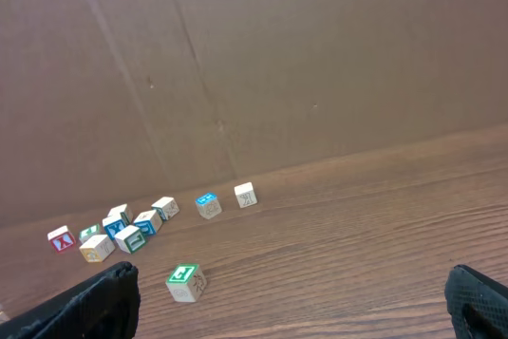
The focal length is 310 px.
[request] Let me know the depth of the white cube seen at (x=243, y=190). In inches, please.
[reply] Roughly 20.4 in.
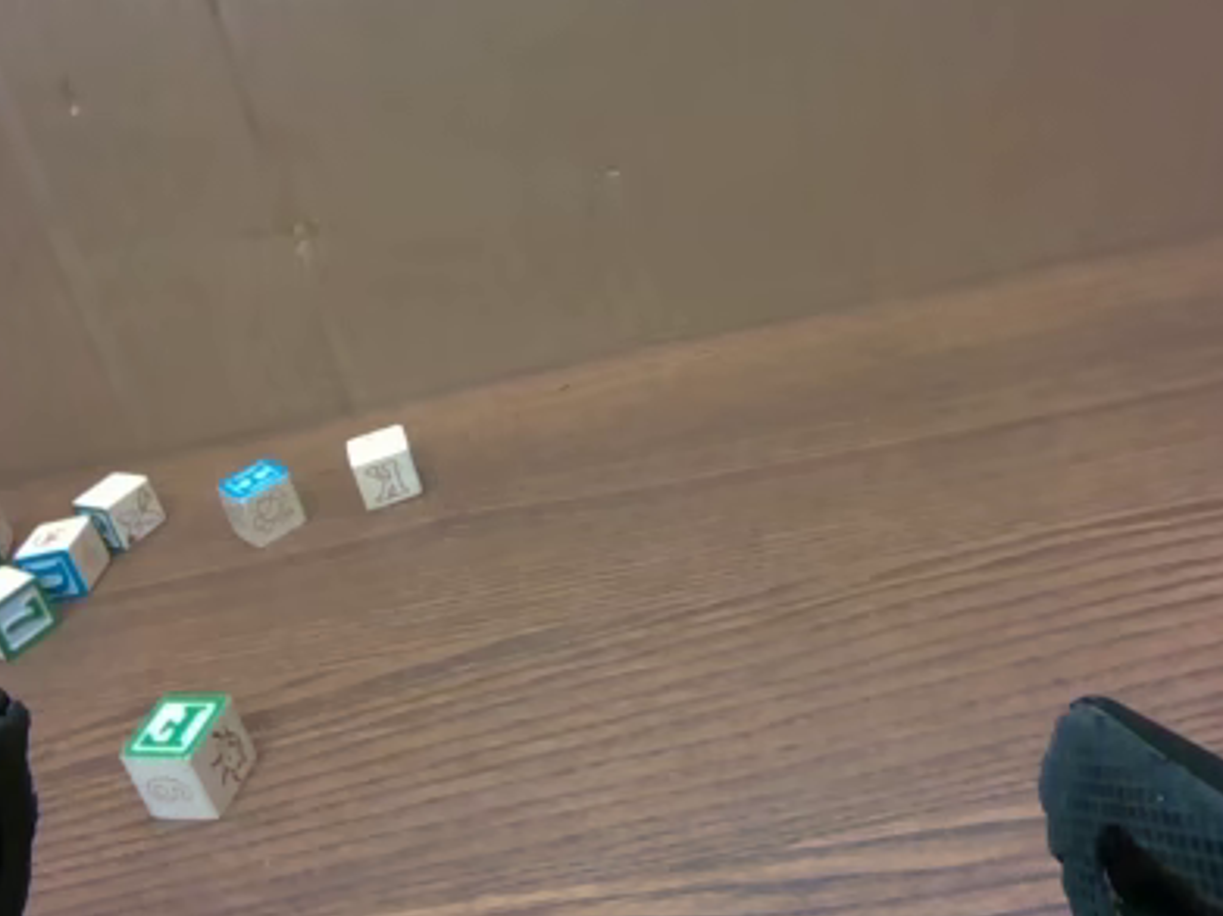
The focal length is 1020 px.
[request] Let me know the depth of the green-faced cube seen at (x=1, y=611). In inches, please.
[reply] Roughly 18.7 in.
